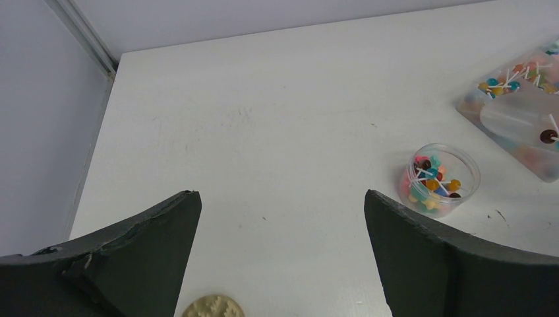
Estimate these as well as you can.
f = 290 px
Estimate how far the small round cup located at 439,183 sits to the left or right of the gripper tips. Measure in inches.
7.9 inches to the right
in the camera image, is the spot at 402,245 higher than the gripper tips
No
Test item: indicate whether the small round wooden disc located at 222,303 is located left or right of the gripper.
Left
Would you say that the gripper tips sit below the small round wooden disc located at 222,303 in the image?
No
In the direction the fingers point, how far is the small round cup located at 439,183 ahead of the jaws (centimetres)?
Roughly 13.3 centimetres
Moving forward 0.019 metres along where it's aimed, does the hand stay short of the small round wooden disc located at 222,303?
No
